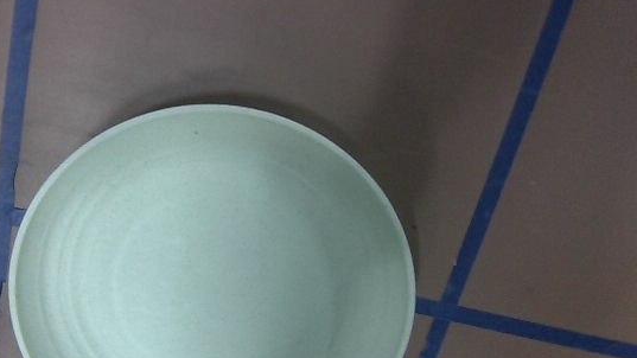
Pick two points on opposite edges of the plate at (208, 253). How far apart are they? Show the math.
True span: about 19.6 cm
Opposite edges: (20, 346), (394, 212)
Span in the image = sqrt((394 - 20)^2 + (346 - 212)^2) = 397 px
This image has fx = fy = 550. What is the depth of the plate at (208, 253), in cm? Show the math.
Distance from the camera = focal length * true span / span in the image = 550 * 19.6 / 397 = 27.2 cm
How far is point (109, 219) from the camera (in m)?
0.279
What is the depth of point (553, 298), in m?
0.300
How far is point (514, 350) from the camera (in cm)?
30.9
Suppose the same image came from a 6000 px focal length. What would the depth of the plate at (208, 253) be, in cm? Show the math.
Distance from the camera = focal length * true span / span in the image = 6000 * 19.6 / 397 = 296.2 cm
